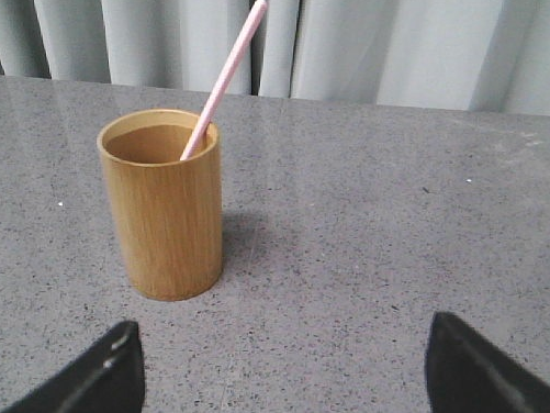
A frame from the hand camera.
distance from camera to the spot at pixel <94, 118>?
65.5 cm
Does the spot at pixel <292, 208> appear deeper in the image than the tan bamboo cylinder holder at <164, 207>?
yes
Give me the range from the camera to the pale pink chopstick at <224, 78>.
38.5 cm
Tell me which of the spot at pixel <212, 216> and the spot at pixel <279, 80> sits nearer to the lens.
the spot at pixel <212, 216>
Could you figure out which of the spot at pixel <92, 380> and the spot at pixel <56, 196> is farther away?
the spot at pixel <56, 196>
